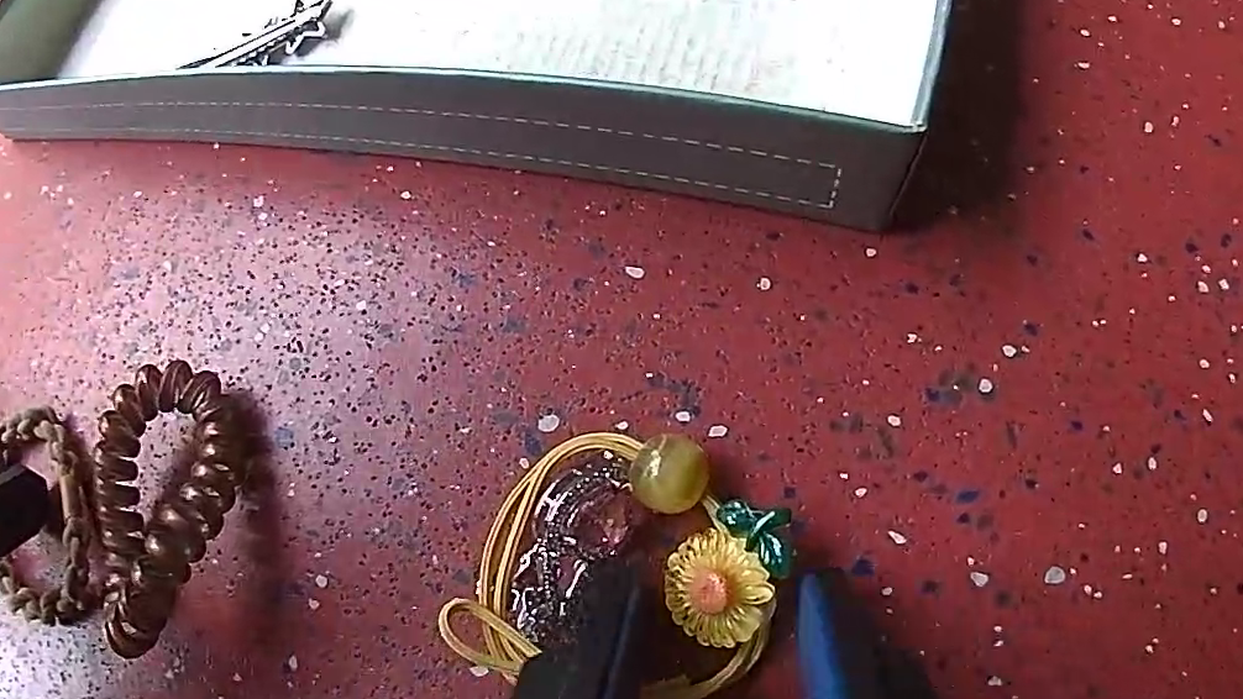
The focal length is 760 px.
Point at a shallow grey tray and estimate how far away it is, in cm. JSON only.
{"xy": [520, 12], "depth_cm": 16.1}
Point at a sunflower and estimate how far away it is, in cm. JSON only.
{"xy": [719, 593], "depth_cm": 12.1}
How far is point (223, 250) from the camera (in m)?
0.150
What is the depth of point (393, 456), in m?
0.137
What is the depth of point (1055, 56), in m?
0.160
